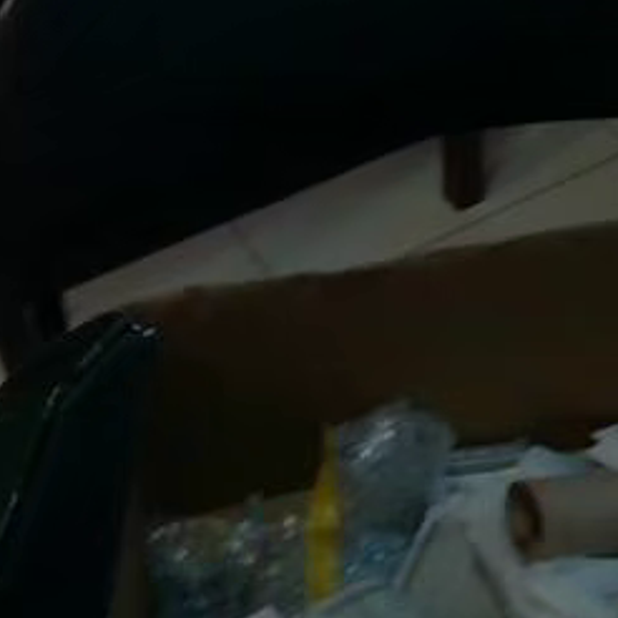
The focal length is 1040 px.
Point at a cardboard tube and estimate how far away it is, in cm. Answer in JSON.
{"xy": [604, 513], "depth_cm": 50.2}
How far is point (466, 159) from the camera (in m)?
1.29
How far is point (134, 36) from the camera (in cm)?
54.0
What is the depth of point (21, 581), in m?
0.07
